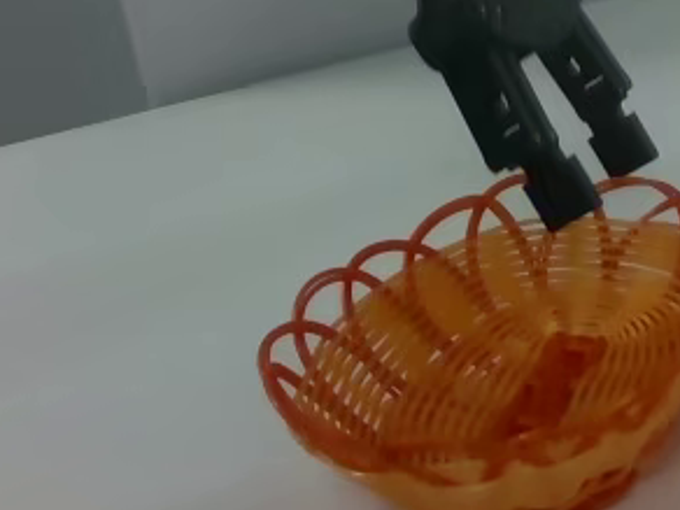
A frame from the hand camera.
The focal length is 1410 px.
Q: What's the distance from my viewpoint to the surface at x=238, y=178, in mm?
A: 701
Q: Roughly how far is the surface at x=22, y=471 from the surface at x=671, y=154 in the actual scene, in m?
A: 0.311
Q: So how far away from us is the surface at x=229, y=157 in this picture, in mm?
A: 738
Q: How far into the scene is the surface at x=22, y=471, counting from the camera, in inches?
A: 18.0
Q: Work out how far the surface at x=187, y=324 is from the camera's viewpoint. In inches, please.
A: 21.4
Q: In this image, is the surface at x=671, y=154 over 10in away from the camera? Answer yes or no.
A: yes
